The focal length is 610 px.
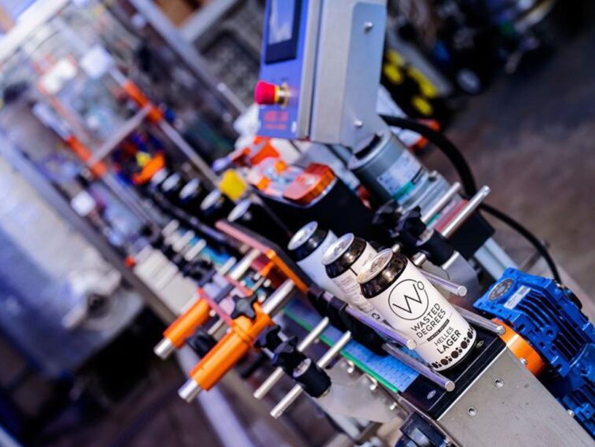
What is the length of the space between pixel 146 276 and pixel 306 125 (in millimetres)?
2124

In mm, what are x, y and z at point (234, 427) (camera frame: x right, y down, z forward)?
(-350, 1132, 3393)

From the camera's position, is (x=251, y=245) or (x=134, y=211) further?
(x=134, y=211)

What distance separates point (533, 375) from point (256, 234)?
0.79 metres

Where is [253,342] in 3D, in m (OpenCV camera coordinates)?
(-0.09, 0.25, 1.30)

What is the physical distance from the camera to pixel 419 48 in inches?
196

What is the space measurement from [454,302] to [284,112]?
614mm

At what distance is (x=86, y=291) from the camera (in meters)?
5.22

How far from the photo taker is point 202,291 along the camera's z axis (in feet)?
5.21

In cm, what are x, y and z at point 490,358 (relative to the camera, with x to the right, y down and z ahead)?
(28, 20, 90)

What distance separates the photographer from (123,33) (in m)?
3.64

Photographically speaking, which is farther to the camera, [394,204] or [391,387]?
[394,204]

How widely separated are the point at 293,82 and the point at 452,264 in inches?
22.5

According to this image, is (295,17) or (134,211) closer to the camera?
(295,17)

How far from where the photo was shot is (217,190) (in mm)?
2030

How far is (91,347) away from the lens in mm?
5475

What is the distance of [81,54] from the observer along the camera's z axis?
359cm

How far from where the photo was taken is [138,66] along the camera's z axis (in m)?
3.74

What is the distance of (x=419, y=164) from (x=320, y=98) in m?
0.28

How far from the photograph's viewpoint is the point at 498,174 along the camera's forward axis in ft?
12.8

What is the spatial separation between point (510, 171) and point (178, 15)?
9.10ft

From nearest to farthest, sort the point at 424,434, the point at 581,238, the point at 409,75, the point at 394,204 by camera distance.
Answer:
the point at 424,434 < the point at 394,204 < the point at 581,238 < the point at 409,75

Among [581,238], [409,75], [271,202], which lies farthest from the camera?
[409,75]
